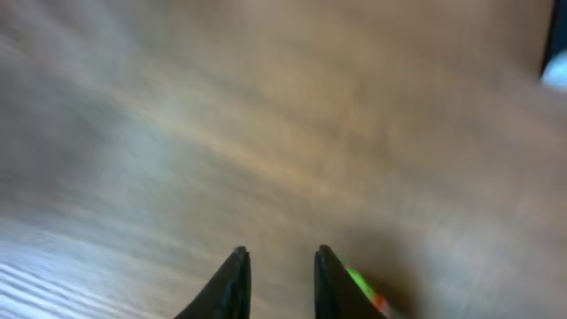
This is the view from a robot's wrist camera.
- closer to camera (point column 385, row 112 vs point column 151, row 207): point column 151, row 207
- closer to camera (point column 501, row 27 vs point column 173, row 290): point column 173, row 290
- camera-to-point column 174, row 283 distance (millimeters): 201
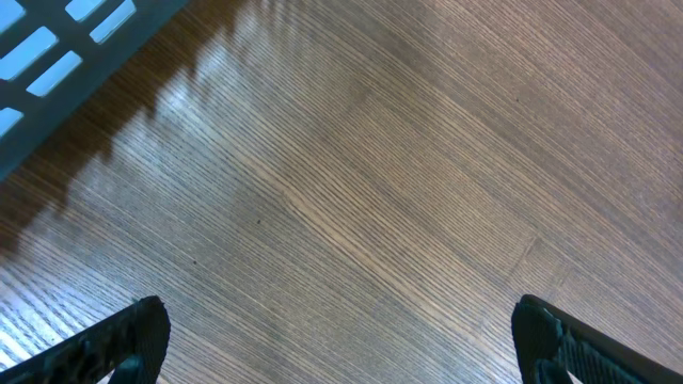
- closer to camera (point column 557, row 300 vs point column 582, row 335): point column 582, row 335
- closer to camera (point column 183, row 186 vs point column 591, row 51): point column 183, row 186
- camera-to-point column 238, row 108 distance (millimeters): 226
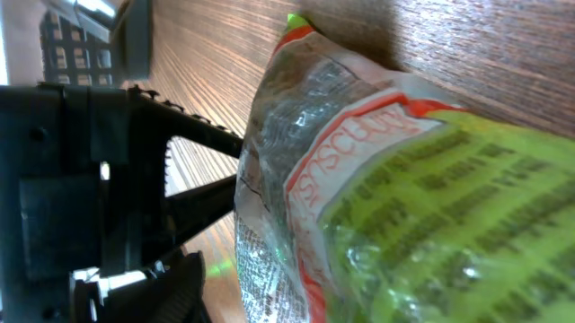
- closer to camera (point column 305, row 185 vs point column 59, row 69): point column 305, row 185
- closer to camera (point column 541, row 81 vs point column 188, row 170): point column 541, row 81
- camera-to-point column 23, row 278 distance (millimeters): 75
